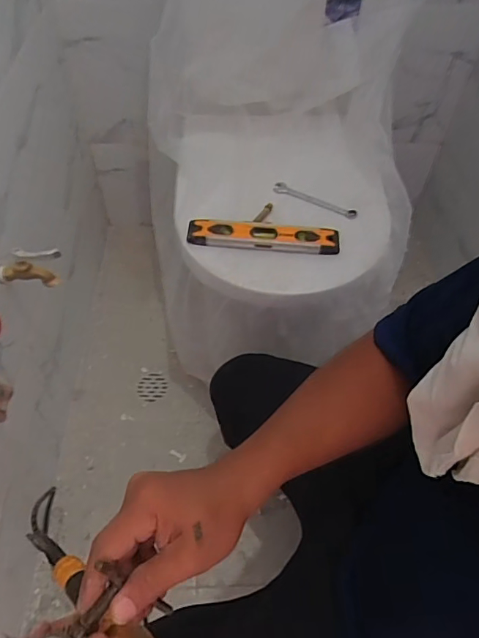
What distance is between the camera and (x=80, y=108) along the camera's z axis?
101.9 cm

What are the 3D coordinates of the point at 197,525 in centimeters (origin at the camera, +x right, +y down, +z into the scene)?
(-3.0, 14.7, 33.5)

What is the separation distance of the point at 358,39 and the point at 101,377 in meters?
0.812

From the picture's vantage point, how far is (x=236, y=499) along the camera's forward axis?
35.8 cm

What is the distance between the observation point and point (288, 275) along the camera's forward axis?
0.670 meters

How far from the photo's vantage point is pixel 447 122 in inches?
45.00

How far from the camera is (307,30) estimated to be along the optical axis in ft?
2.604

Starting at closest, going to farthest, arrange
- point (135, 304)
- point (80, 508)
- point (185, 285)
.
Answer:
point (185, 285), point (80, 508), point (135, 304)

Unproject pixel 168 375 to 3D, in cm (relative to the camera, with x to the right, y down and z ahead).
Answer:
(-15.5, 12.5, 103.8)

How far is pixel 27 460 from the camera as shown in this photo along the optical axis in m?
0.777

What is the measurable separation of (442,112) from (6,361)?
1.081 m

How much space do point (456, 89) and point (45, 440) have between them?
3.782 feet

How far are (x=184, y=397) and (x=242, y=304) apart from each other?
0.399m

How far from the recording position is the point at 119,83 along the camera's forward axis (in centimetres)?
100.6

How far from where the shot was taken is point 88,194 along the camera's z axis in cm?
112.7

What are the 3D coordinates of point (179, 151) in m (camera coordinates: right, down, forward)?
(-0.102, -0.286, 0.807)

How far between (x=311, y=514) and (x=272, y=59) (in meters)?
0.690

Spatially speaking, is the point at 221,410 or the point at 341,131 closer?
the point at 221,410

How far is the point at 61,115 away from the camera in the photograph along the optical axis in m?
0.986

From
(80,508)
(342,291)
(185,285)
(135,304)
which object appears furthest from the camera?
(135,304)

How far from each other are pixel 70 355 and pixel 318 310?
0.609m

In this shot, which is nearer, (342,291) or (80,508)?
(342,291)

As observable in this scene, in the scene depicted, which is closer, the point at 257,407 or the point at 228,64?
the point at 257,407
